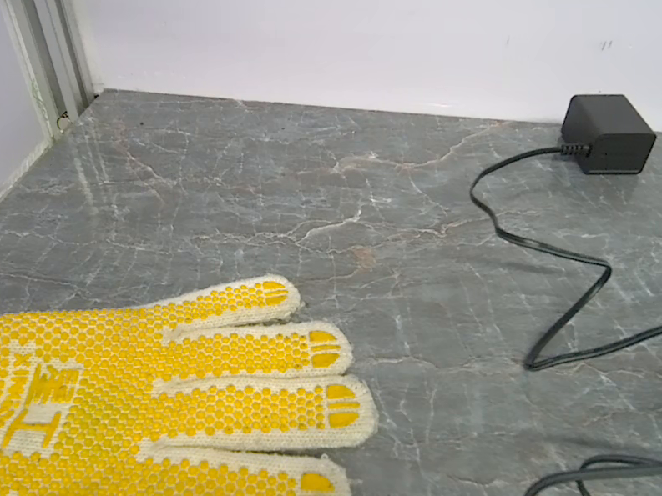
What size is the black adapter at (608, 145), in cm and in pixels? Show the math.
Actual size ≈ 4.8 cm
Edges: (608, 94), (608, 173)
Size in the image = 173 - 94 = 79 px
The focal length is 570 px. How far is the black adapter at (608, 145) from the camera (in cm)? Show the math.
Depth = focal length × actual size / size in the image = 570 × 4.8 / 79 = 34.6 cm
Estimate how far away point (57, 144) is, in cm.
38.3
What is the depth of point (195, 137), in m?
0.39
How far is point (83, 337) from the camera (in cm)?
24.8
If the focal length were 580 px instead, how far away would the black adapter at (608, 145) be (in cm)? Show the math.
Depth = focal length × actual size / size in the image = 580 × 4.8 / 79 = 35.2 cm
